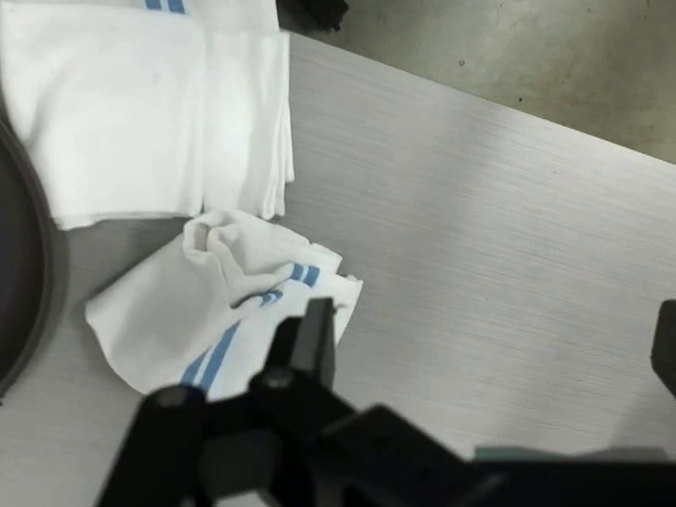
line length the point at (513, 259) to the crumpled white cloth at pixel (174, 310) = 286 mm
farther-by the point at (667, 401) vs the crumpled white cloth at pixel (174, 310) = 78 mm
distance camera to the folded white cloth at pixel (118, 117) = 419 mm
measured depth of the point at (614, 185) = 489 mm
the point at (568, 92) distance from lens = 1444 mm
